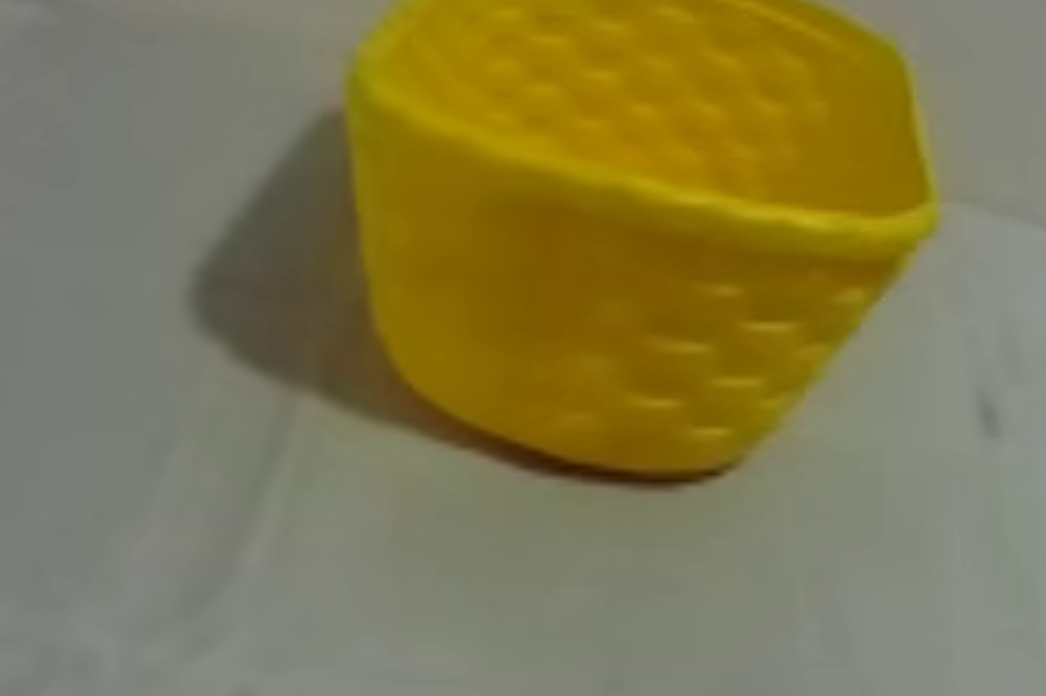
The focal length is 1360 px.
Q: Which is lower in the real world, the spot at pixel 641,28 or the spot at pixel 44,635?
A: The spot at pixel 44,635.
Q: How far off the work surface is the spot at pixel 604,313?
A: About 6.7cm.
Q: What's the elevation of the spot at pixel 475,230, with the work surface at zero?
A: About 8.2cm.
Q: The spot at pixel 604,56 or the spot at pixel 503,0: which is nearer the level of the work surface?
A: The spot at pixel 604,56.
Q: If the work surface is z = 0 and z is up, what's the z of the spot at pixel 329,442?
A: About 0.0cm.
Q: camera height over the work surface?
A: About 28.0cm.
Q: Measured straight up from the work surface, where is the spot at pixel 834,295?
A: About 8.6cm.
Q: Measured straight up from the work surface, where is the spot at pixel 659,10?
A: About 8.9cm.
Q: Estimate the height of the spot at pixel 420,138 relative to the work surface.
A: About 10.6cm.
